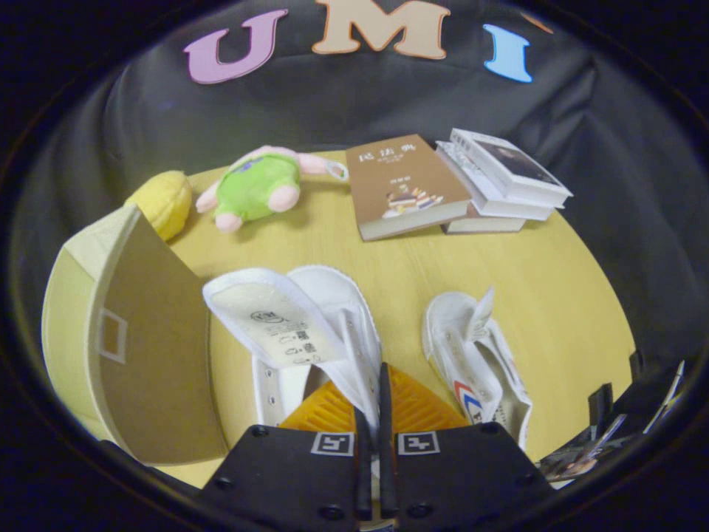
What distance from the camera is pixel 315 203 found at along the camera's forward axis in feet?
1.34

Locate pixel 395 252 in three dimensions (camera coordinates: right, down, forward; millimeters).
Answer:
(59, -23, 345)

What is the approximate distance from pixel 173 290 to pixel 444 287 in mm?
335

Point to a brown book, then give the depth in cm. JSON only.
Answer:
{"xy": [403, 184], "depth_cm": 35.8}

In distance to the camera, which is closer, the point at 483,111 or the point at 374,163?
the point at 374,163

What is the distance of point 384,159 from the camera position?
0.42 metres

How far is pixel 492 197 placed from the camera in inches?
12.80

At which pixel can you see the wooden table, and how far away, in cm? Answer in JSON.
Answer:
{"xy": [547, 295], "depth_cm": 29.9}

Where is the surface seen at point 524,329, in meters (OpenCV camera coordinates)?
(0.237, 0.101, 0.268)

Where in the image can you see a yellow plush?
(159, 199)

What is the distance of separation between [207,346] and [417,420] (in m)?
0.28

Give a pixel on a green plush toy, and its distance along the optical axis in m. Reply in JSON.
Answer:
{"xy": [259, 184], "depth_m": 0.306}

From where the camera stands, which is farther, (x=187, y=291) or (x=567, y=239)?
(x=567, y=239)

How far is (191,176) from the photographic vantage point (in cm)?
51.4

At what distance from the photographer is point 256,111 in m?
0.52

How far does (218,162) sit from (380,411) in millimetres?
833

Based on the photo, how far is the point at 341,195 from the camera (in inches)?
16.61

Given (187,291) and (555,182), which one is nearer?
(187,291)

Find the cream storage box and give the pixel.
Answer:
(71, 310)

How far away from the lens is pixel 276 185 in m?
0.31

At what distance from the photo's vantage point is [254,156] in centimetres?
31.8

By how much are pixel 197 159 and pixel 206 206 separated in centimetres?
45.4

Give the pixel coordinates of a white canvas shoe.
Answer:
(332, 295)
